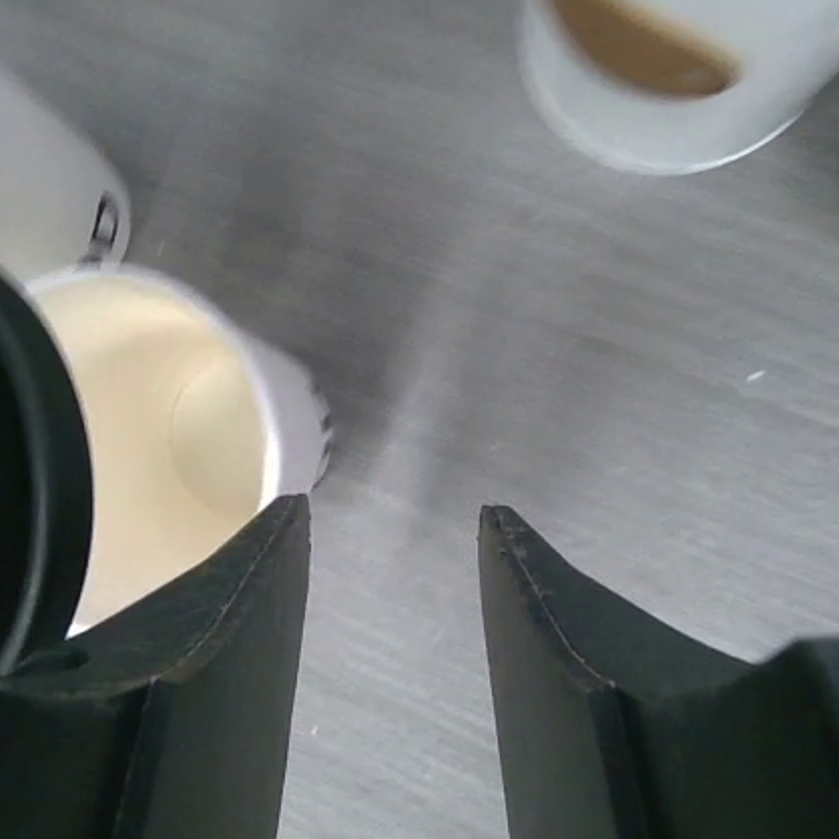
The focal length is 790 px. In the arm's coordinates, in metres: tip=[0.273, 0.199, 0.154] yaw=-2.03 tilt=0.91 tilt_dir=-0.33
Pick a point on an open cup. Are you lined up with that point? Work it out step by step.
Open cup: at (171, 422)
Spot straight below the gripper: (458, 489)
Error right in the picture ≈ -0.109 m
Error up in the picture ≈ 0.024 m
Picture right, in the arm's axes = (cos(yaw), sin(yaw)) = (cos(-2.03), sin(-2.03)) = (-0.443, -0.896)
Picture up, in the arm's axes = (-sin(yaw), cos(yaw)) = (0.896, -0.443)
Move = error right × picture right + error up × picture up = -0.109 × (-0.443, -0.896) + 0.024 × (0.896, -0.443) = (0.070, 0.087) m
New position = tip + move = (0.273, 0.199) + (0.070, 0.087) = (0.343, 0.286) m
Distance to move = √(0.070² + 0.087²) = 0.112 m
Lined up (within 0.02 m)? 0.112 ≥ 0.02, so no
